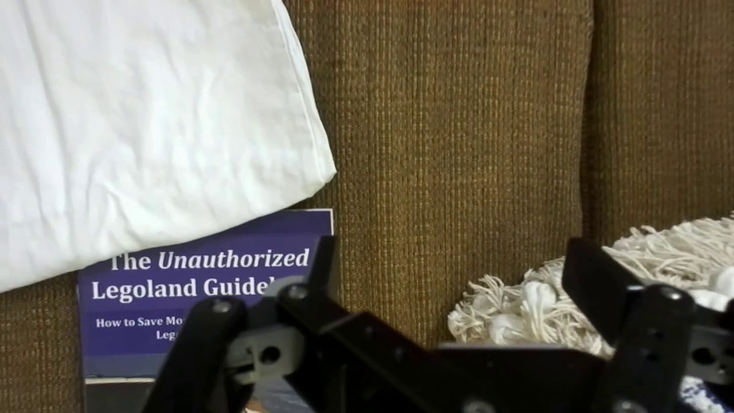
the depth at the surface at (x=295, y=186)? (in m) 0.250
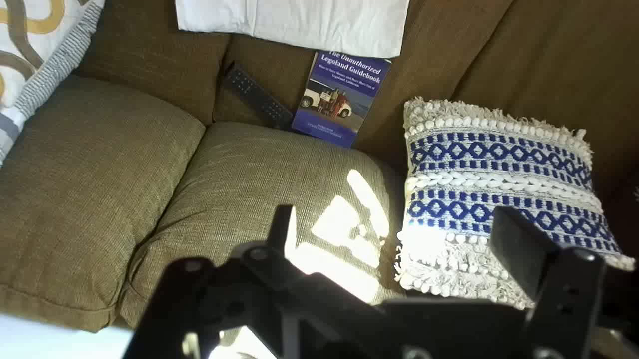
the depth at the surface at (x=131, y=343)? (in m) 0.080
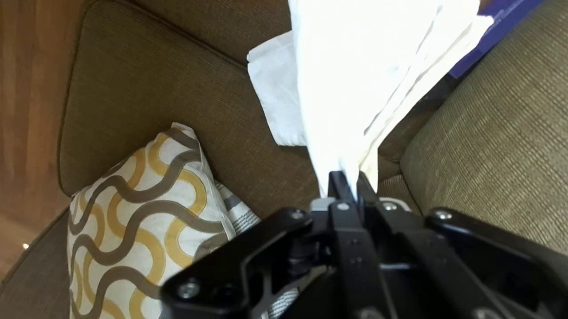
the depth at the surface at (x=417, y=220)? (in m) 0.122
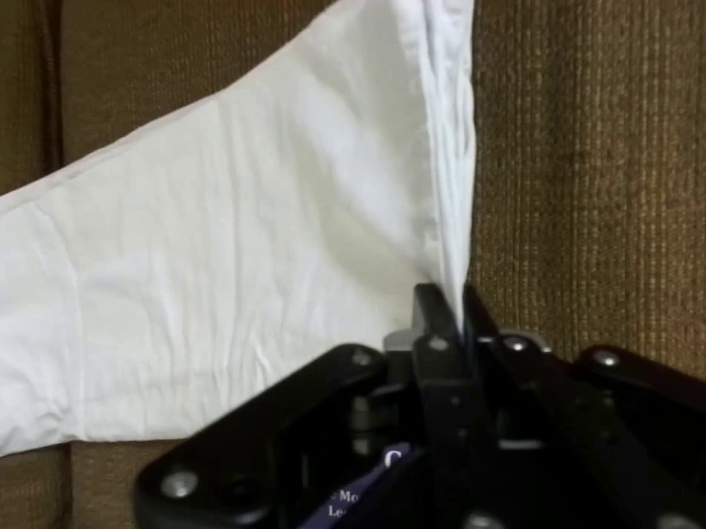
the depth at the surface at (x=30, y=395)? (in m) 0.368
